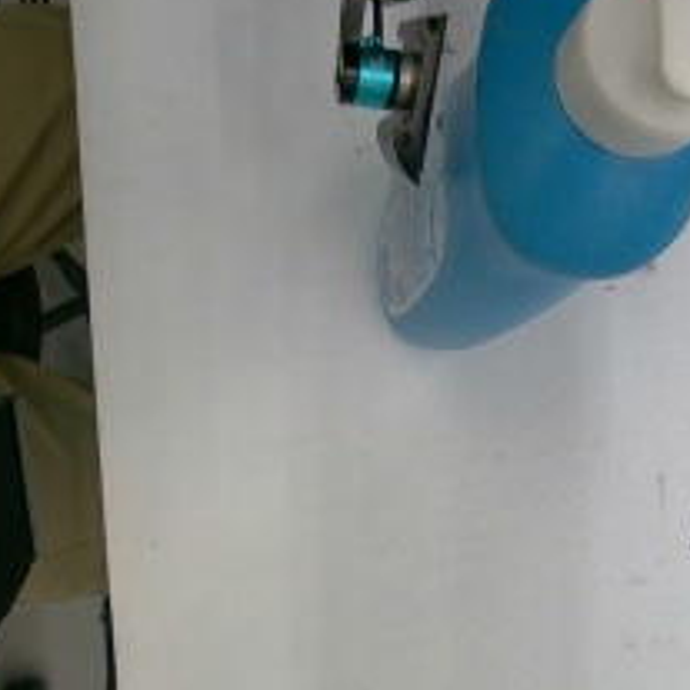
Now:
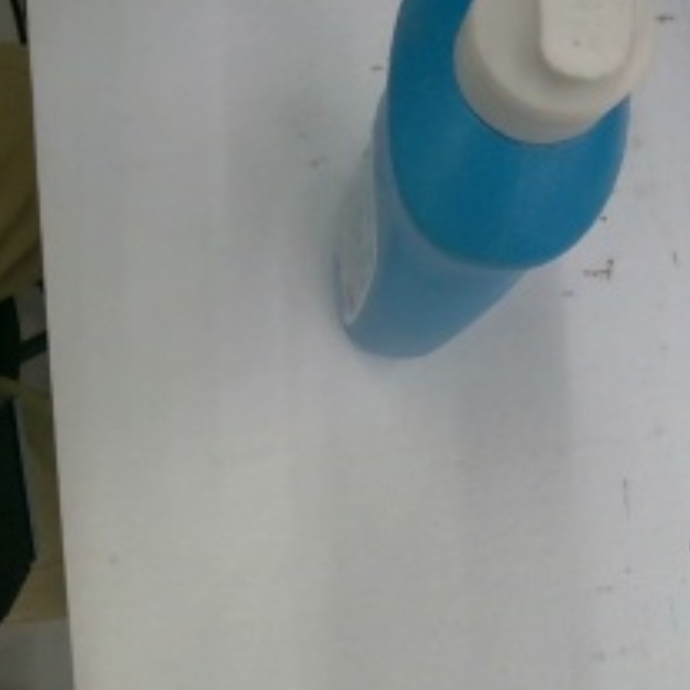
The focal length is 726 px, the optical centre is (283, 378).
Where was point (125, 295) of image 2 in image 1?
[167, 281]
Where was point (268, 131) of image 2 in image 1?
[312, 118]
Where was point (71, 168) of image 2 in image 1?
[114, 152]
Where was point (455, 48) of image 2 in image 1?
[557, 58]
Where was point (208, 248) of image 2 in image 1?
[251, 236]
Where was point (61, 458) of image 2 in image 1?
[104, 444]
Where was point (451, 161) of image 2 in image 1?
[544, 171]
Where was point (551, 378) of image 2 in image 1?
[591, 372]
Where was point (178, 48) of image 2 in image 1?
[222, 31]
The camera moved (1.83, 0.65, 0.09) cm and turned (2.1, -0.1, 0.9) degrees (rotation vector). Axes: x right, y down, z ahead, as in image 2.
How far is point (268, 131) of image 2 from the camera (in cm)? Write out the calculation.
Match in image 1: (312, 118)
Lens distortion: small
With the camera's turn undone = (312, 118) rotated by (-2.1, 0.1, -0.9) degrees = (309, 147)
Disparity in x = 309 - 268 = 41 px
Pixels from centre = 309 - 283 = 26 px
Depth = (focal length × move right - pixels from centre × move ahead) / disparity = (726 × 1.83 - 26 × 0.09) / 41 = (1328.58 - 2.34) / 41 = 1326.24 / 41 = 32.3 cm
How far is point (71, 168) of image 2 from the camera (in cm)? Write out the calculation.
Match in image 1: (114, 152)
Lens distortion: small
With the camera's turn undone = (114, 152) rotated by (-2.1, 0.1, -0.9) degrees = (114, 184)
Disparity in x = 114 - 71 = 43 px
Pixels from centre = 114 - 283 = -169 px
Depth = (focal length × move right - pixels from centre × move ahead) / disparity = (726 × 1.83 - (-169) × 0.09) / 43 = (1328.58 - (-15.21)) / 43 = 1343.79 / 43 = 31.3 cm
